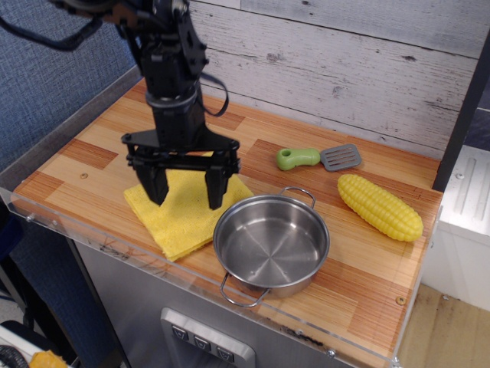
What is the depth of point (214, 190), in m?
0.40
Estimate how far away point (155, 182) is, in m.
0.41
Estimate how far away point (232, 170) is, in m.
0.39
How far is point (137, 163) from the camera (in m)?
0.40
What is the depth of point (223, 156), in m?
0.39
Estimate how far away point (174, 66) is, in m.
0.33
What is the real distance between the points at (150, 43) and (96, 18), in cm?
6.7
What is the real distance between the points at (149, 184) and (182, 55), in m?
0.13
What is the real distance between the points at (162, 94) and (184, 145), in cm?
4.7
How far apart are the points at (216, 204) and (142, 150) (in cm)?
7.9
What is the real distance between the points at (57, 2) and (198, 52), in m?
0.11
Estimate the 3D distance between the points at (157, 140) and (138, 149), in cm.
2.2
